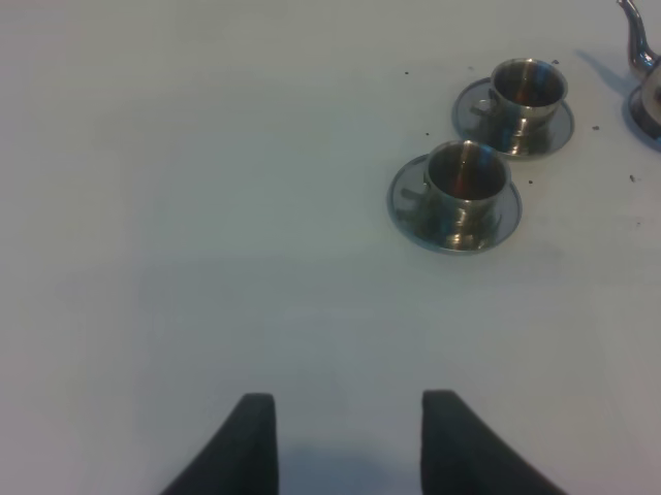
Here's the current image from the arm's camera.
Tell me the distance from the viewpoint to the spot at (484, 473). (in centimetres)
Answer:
about 8.8 cm
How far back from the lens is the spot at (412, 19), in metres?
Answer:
about 0.573 m
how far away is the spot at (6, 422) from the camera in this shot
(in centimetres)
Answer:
about 35.7 cm
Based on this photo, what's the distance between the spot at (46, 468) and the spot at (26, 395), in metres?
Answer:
about 0.047 m
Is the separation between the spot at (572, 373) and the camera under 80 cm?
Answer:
yes
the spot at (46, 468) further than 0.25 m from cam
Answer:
yes
